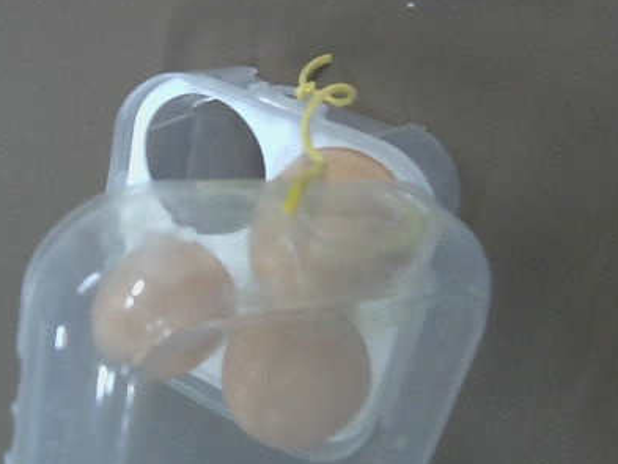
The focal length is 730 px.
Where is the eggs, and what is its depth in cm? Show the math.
Location: (296, 376)
Endpoints: (224, 388), (370, 379)
Span in pixels = √((370 - 224)² + (388 - 379)²) = 146 px
Physical span ≈ 4.1 cm
Distance from the camera = focal length · physical span / span in pixels = 730 · 4.1 / 146 = 20.5 cm
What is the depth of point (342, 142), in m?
0.193
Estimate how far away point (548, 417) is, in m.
0.220
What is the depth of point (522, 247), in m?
0.210
